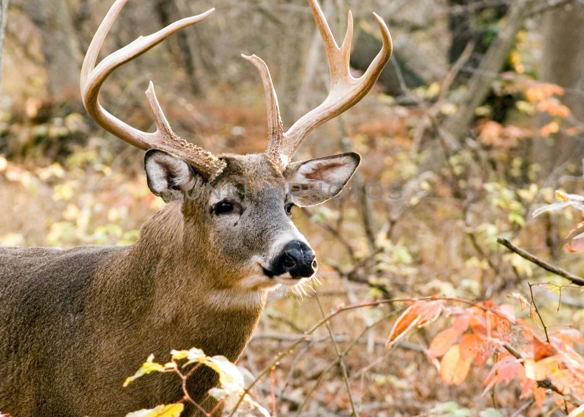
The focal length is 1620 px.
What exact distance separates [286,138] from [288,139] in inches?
0.4

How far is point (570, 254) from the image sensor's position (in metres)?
17.9

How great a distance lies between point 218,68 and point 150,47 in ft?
133

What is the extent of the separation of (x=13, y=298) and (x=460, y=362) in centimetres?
396

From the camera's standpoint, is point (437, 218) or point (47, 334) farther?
point (437, 218)

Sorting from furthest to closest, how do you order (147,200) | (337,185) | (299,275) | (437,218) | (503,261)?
(437,218) > (147,200) > (503,261) > (337,185) > (299,275)

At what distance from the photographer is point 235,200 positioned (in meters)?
9.05

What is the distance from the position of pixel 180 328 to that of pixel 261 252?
0.59m

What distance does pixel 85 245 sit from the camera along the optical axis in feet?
33.5

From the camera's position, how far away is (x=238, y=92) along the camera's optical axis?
46.8 m

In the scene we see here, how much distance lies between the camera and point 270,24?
4354 centimetres

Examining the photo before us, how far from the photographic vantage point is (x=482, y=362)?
5.91 m

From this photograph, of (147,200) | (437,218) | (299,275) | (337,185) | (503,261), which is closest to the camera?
(299,275)

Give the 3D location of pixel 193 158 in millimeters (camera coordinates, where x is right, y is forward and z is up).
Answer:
(-557, 9169, 281)

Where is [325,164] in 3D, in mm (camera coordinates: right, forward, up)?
(212, 10122, 272)

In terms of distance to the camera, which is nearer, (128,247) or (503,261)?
(128,247)

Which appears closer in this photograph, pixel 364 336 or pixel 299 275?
pixel 299 275

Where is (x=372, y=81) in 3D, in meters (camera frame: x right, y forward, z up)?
(0.50, 9.91, 0.78)

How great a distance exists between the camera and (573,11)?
2365cm

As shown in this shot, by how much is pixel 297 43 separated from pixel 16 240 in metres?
10.0

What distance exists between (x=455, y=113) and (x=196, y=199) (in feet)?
51.0

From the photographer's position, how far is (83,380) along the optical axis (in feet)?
27.8

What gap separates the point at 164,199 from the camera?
924 cm
